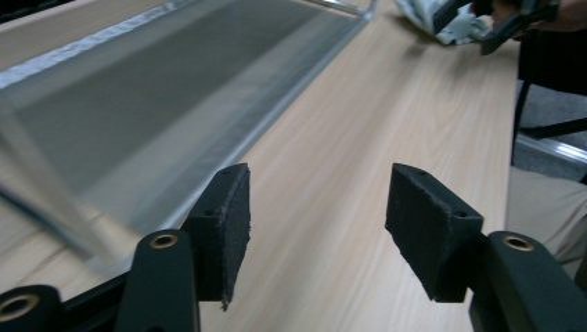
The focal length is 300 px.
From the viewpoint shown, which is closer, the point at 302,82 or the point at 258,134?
the point at 258,134

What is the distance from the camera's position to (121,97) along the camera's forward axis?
11.96 inches

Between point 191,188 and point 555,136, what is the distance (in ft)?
5.296

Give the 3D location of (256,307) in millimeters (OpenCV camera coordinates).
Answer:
(-23, 87, 184)

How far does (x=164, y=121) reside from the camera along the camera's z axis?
0.287m

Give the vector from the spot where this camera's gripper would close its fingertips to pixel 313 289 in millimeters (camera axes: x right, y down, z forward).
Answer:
(3, 73, 81)

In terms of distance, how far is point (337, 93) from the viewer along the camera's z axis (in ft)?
1.100

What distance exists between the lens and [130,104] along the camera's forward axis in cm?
29.9

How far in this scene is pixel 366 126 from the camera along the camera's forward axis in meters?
0.302

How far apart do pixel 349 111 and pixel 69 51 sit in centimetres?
33.3

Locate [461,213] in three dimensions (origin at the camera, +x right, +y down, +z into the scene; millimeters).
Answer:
(40, 11, 71)

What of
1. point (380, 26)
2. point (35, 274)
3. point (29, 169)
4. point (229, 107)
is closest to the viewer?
point (35, 274)

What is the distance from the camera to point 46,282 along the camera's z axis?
18.5cm

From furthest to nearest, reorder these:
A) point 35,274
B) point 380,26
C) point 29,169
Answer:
point 380,26 > point 29,169 > point 35,274

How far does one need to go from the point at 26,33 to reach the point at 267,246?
16.32 inches

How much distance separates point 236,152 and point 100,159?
113mm

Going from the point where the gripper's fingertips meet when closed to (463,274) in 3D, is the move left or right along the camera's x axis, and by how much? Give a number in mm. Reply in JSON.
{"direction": "right", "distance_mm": 32}

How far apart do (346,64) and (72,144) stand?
0.303m

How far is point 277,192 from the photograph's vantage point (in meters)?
0.242

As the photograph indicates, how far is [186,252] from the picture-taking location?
63mm

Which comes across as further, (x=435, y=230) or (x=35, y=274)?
(x=35, y=274)

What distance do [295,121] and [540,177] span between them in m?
0.314

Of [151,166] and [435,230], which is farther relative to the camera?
[151,166]

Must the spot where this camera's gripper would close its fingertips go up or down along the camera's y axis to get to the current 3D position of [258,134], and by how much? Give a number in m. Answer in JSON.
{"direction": "up", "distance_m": 0.037}

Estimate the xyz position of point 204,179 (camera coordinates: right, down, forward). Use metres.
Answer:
(-0.073, 0.011, 0.245)

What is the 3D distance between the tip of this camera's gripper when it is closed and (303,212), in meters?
0.122

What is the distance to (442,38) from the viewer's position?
16.55 inches
